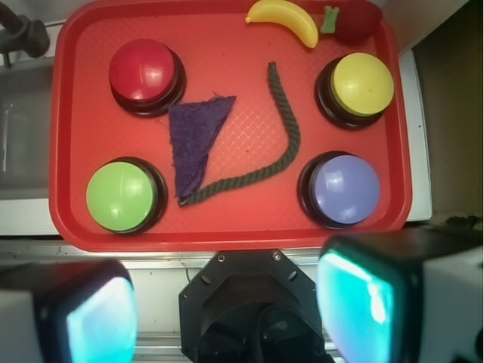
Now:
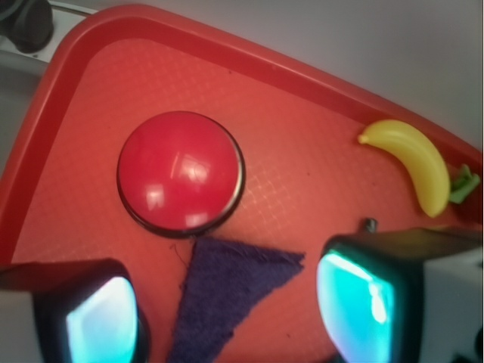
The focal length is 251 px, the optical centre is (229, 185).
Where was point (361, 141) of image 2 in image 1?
[247, 21]
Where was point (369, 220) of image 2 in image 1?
[270, 64]
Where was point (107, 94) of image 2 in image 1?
[92, 56]
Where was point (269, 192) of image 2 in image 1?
[203, 72]
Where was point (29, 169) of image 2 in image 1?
[64, 109]
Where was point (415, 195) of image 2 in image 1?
[301, 41]
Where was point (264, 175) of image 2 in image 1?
[196, 63]
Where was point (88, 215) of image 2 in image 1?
[104, 123]
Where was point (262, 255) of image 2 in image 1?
[207, 103]
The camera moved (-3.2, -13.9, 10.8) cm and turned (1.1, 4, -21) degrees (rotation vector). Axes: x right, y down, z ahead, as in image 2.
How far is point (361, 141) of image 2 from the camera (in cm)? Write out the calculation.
In image 1: (247, 21)
Lens distortion: too large to triangulate
Depth by eye ≈ 18.6 cm
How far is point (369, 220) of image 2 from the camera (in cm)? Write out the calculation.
In image 1: (270, 64)
Lens distortion: small
With the camera's turn undone = (270, 64) rotated by (-1.1, -4, 21) degrees = (291, 90)
Disparity in y = 90 - 220 = -130 px
Pixels from centre = 90 - 185 = -95 px
Depth = (focal length * move down - pixels from centre * move ahead) / disparity = (251 * (-13.9) - (-95) * 10.8) / (-130) = (-3488.9 - (-1026)) / (-130) = -2462.9 / (-130) = 18.9 cm
